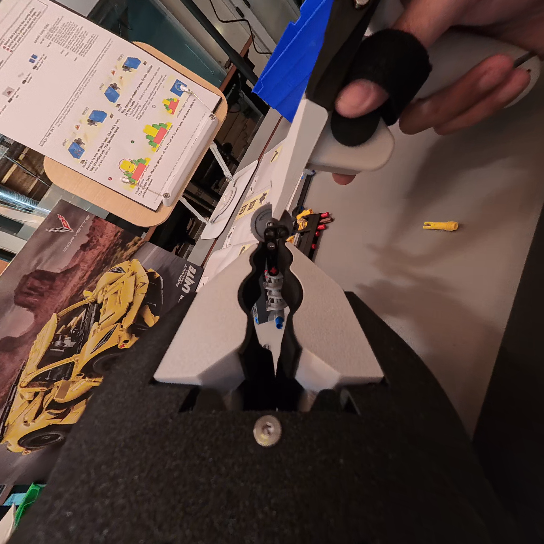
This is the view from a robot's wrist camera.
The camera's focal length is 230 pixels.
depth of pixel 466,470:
4.7 centimeters
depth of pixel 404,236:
17.3 centimeters
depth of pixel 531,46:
11.6 centimeters
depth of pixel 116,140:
44.6 centimeters
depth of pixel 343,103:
11.1 centimeters
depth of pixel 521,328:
9.3 centimeters
